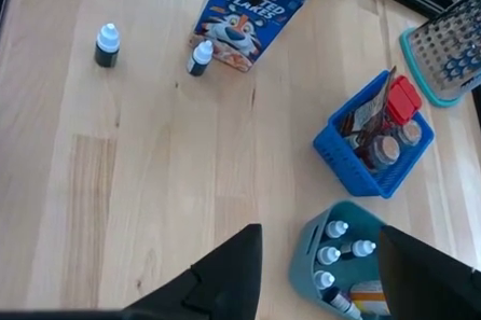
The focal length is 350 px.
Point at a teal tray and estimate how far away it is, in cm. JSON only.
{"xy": [355, 270], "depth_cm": 41.2}
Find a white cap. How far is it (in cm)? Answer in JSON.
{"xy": [109, 33], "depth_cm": 30.1}
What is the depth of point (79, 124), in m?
0.31
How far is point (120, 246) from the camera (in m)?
0.29
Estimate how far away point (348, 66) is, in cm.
52.1
